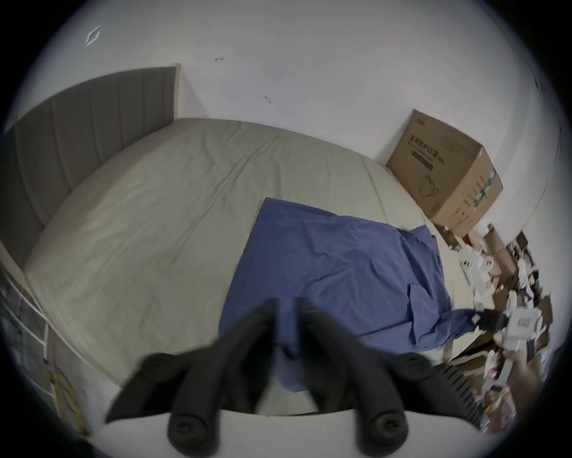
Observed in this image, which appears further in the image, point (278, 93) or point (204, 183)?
point (278, 93)

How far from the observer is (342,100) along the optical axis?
79.5 centimetres

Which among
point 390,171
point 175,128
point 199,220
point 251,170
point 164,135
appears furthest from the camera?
point 390,171

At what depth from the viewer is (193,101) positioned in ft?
2.47

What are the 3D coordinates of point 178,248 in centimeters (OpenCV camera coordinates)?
(-18.5, 3.2, 25.1)

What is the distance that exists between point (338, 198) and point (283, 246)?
0.887ft

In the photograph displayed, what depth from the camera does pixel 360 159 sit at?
0.93m

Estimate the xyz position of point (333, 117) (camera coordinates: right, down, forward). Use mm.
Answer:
(295, -697, 880)

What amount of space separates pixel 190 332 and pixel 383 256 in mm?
413

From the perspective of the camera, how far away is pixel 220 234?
0.29 meters

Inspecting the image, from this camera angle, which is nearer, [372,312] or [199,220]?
[372,312]

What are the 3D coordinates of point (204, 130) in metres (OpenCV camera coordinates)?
(-0.394, -0.478, 0.663)

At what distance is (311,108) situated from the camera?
2.779ft

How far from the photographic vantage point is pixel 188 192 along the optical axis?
0.35m

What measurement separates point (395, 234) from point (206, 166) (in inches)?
23.15

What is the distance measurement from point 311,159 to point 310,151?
10.7 centimetres

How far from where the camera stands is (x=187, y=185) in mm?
364

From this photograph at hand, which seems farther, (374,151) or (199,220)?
(374,151)

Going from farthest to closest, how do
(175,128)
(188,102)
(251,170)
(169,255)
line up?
(188,102), (175,128), (251,170), (169,255)

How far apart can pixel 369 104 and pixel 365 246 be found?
3.237ft

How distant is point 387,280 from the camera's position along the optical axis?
1.048ft

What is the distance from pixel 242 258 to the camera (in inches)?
10.75

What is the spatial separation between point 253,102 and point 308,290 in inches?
40.91
